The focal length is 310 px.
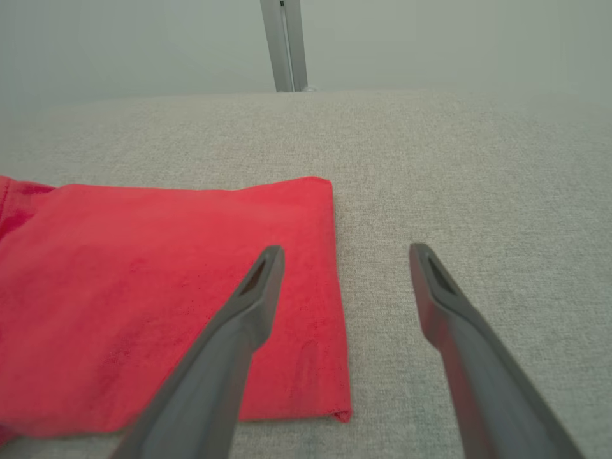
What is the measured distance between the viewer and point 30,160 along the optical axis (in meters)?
0.32

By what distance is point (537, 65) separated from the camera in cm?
61.0

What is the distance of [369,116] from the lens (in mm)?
328

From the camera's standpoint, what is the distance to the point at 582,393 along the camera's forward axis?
0.14 m

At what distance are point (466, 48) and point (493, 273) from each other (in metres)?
0.62

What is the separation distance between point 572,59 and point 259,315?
84.9 centimetres

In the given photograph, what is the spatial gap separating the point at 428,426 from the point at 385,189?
0.517 feet

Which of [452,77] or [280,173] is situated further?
[452,77]

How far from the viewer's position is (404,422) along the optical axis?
0.459ft

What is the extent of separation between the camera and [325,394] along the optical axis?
13.8cm

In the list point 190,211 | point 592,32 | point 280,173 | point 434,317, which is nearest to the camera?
point 434,317

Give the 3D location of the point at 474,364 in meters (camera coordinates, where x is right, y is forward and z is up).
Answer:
(0.035, 0.063, -0.028)

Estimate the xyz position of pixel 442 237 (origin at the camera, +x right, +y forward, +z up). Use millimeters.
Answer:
(91, 202, -5)

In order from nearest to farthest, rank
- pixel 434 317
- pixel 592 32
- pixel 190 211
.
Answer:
1. pixel 434 317
2. pixel 190 211
3. pixel 592 32

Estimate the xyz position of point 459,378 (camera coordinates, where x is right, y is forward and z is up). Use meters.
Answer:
(0.033, 0.066, -0.033)

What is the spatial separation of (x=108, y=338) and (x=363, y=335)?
0.12m

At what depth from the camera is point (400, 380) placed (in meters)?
0.15

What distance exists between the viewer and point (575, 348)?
0.15 m

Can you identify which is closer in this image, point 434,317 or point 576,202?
point 434,317

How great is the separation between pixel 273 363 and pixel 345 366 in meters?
0.03

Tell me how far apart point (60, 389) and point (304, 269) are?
11.7 cm

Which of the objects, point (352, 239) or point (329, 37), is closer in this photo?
point (352, 239)

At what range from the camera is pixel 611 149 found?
0.866ft
